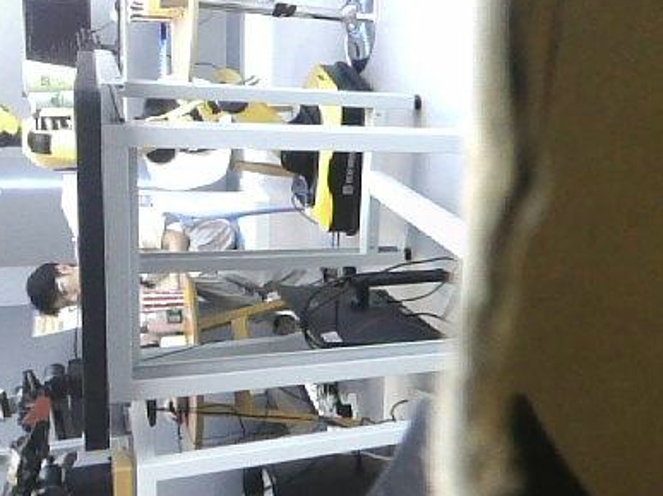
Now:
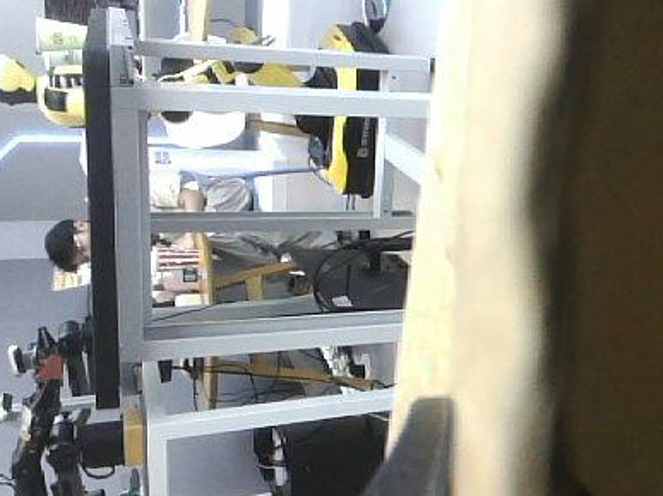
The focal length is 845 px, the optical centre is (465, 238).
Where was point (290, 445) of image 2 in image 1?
[279, 485]
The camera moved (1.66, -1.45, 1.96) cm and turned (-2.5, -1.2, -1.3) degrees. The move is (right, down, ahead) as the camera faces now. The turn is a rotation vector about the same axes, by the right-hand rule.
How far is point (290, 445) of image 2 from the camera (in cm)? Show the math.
In image 1: (279, 485)
Lens distortion: small
Corrected for the turn = (279, 485) rotated by (2.5, 1.2, 1.3) degrees = (294, 440)
Shift in y = 440 - 445 = -5 px, too small to triangulate
Depth by eye ≈ 356.6 cm
